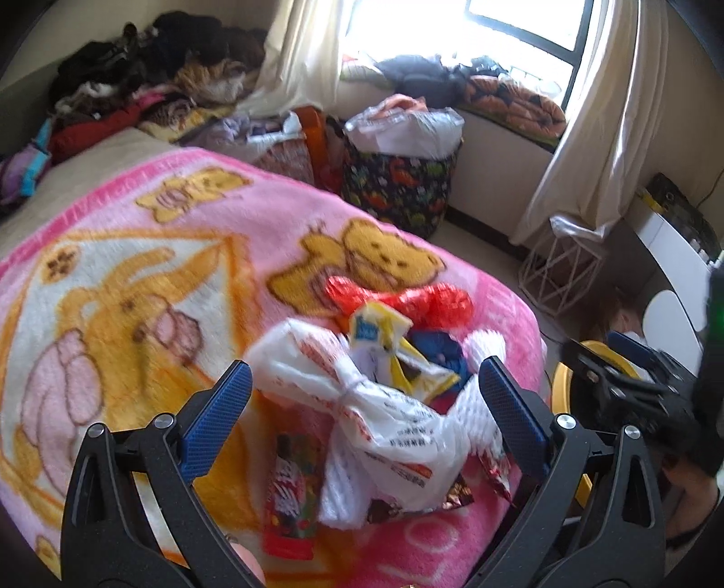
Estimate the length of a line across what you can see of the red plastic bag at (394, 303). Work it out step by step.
Real size: about 14.0 cm
Opposite edges: (332, 299), (473, 308)
Size in pixels = sqrt((473 - 332)^2 + (308 - 299)^2) = 141 px
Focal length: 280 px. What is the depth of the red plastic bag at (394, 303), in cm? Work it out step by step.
Distance from the camera = focal length * real size / size in pixels = 280 * 14.0 / 141 = 27.8 cm
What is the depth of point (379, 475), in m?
0.129
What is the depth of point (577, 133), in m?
0.771
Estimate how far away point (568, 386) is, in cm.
24.1
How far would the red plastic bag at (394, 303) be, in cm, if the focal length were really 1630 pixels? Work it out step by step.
Distance from the camera = focal length * real size / size in pixels = 1630 * 14.0 / 141 = 161.8 cm
